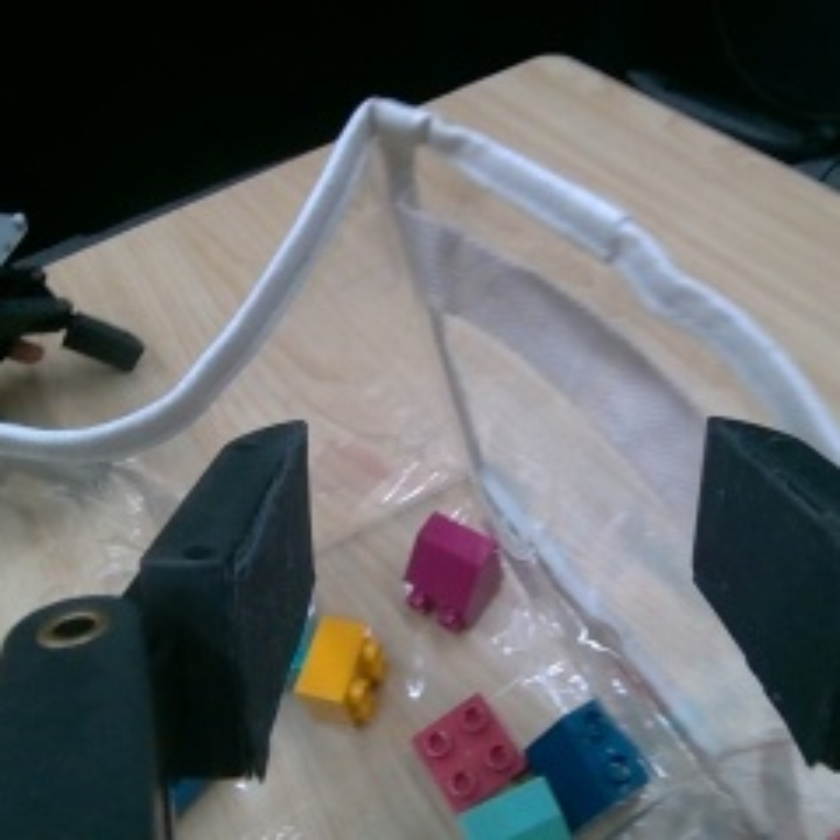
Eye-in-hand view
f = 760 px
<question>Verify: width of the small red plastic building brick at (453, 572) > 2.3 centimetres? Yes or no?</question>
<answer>Yes.</answer>
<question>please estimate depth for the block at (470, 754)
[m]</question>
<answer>0.272 metres.</answer>
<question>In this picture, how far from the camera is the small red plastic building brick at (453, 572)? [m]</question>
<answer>0.308 metres.</answer>
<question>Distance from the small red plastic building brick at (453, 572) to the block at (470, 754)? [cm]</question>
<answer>6.9 centimetres.</answer>
